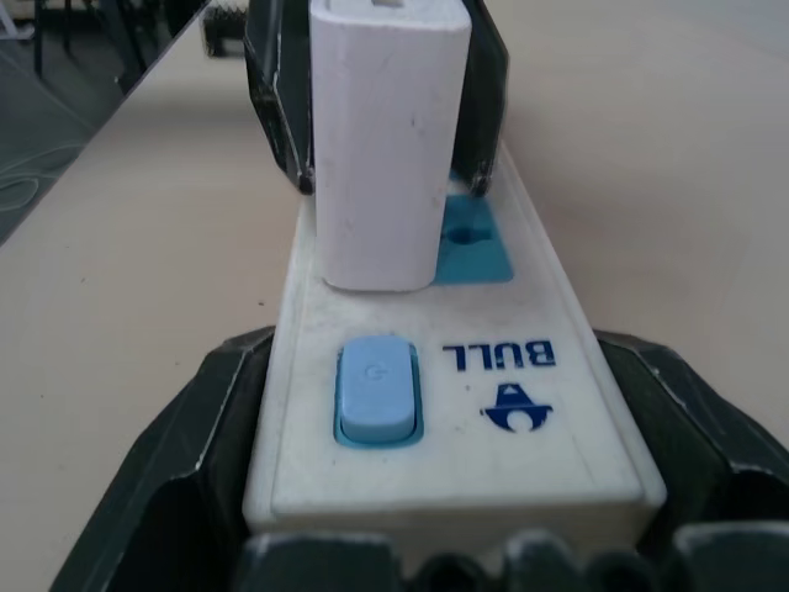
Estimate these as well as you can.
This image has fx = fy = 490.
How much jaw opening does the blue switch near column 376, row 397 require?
Something like 1.1 cm.

